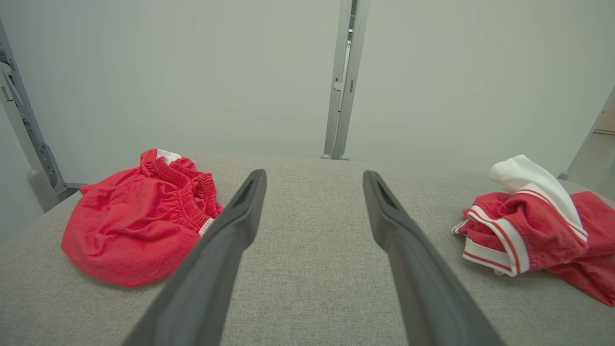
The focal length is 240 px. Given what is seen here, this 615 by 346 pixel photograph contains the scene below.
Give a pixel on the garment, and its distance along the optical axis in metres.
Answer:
[533, 230], 0.218 metres

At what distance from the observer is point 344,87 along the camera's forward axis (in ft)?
2.446

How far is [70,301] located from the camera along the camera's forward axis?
0.205 metres

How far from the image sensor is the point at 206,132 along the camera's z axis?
2.604 ft

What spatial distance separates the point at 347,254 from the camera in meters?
0.271

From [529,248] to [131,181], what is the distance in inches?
18.22

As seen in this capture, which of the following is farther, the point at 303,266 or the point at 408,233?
the point at 303,266

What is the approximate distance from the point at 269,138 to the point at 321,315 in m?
0.658

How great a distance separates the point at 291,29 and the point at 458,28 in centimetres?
49.4

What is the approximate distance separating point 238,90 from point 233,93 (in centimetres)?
1.9

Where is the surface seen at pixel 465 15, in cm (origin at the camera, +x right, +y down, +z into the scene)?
(46.2, -43.9, 66.4)

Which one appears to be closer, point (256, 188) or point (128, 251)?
point (256, 188)

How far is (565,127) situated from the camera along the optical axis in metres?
0.829

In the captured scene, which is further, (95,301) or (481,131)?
(481,131)

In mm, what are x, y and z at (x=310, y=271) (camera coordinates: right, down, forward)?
(4, 113, 250)

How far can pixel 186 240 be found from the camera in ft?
0.753

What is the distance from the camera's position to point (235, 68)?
0.709m

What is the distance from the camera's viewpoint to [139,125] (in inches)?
30.44
